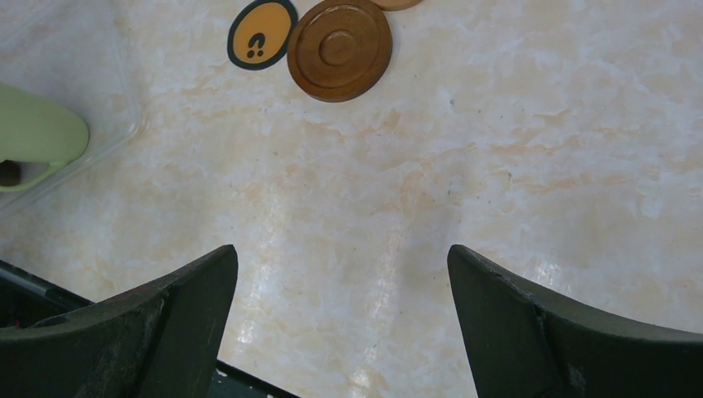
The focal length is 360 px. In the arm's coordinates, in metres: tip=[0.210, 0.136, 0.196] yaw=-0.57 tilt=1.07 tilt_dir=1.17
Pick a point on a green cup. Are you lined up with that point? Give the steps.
Green cup: pixel (42, 128)
Where the gripper would land if lowered straight down: (405, 259)
Offset right in the image ≈ -0.397 m
Offset up in the image ≈ 0.146 m
Image right, in the arm's axes = (cos(yaw), sin(yaw)) = (cos(-0.57), sin(-0.57)) = (0.842, -0.540)
Image up, in the arm's axes = (-sin(yaw), cos(yaw)) = (0.540, 0.842)
Move = offset right × image right + offset up × image up = -0.397 × (0.842, -0.540) + 0.146 × (0.540, 0.842) = (-0.255, 0.337) m
New position = tip + move = (0.210, 0.136) + (-0.255, 0.337) = (-0.045, 0.473) m
Distance to move = √((-0.255)² + 0.337²) = 0.423 m
Lined up (within 0.02 m)? 0.423 ≥ 0.02, so no
